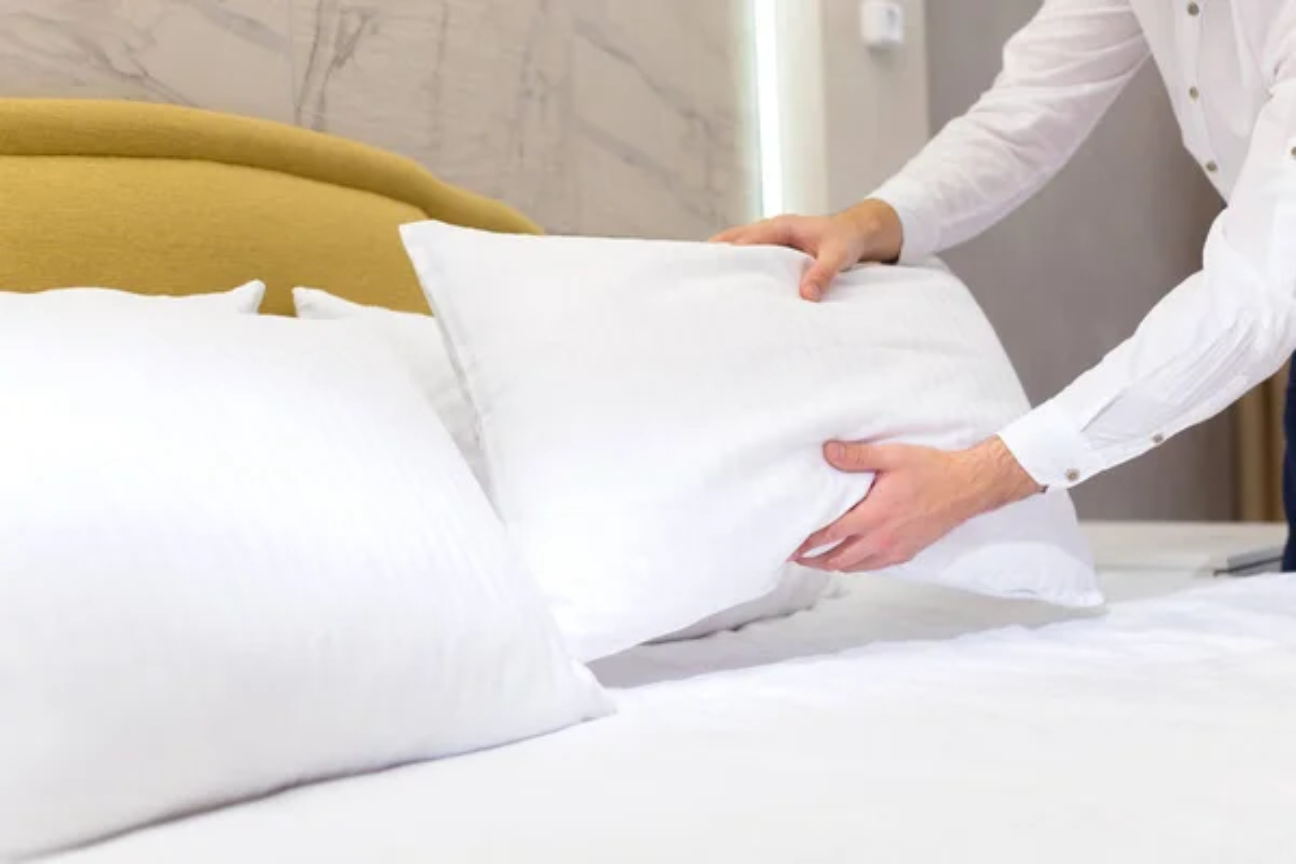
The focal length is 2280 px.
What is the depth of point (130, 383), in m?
1.612
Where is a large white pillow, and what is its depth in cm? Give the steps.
Pixel: (716, 417)
Edge pixels: (456, 366), (1072, 508)
Apparent size = sqrt((1072 - 456)^2 + (508 - 366)^2) = 632 px
True size: about 52.9 cm
Depth = focal length * true size / apparent size = 2280 * 52.9 / 632 = 190.8 cm
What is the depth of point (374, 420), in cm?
173.8
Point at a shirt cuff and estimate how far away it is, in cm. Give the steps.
Pixel: (1053, 448)
Edge pixels: (1009, 424), (1091, 476)
Apparent size = sqrt((1091 - 1009)^2 + (476 - 424)^2) = 97 px
True size: about 8.5 cm
Depth = focal length * true size / apparent size = 2280 * 8.5 / 97 = 199.8 cm
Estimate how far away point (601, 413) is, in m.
1.876
